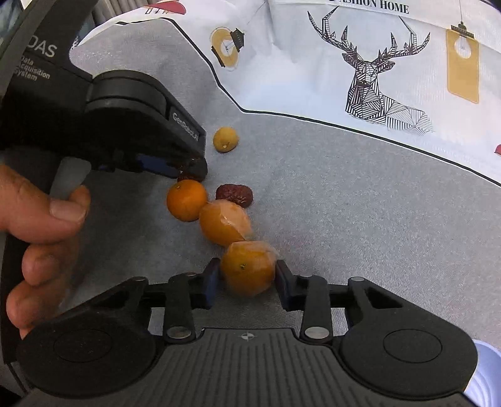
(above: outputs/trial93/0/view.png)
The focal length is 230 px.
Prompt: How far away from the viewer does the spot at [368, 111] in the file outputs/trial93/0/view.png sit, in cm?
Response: 25.6

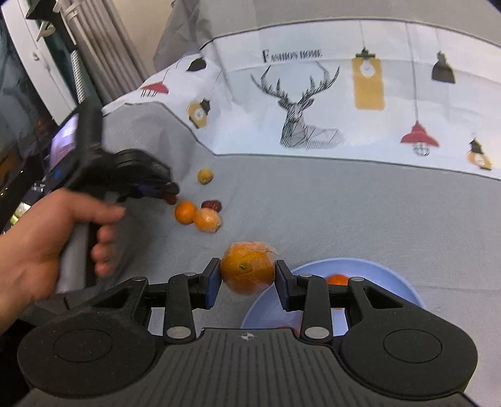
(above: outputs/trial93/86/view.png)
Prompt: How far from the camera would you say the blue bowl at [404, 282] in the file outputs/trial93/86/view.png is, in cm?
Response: 19.8

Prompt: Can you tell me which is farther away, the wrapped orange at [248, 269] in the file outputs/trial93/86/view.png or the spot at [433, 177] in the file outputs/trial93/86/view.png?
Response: spot at [433, 177] in the file outputs/trial93/86/view.png

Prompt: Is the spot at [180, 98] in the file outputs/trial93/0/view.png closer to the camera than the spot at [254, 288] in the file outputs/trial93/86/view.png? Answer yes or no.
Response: No

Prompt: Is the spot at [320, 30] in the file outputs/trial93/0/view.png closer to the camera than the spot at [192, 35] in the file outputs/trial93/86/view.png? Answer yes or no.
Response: Yes

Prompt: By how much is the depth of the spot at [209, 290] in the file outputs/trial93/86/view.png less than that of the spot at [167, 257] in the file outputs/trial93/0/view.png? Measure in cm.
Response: 9.5

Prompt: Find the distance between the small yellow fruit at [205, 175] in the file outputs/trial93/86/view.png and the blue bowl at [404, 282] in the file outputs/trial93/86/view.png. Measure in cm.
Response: 35.6

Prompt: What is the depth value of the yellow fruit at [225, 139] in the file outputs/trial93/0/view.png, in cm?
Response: 24.6

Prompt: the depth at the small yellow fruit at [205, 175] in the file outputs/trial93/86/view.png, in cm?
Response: 42.0

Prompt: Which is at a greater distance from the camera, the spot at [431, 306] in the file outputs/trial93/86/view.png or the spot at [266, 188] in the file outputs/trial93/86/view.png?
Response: spot at [266, 188] in the file outputs/trial93/86/view.png

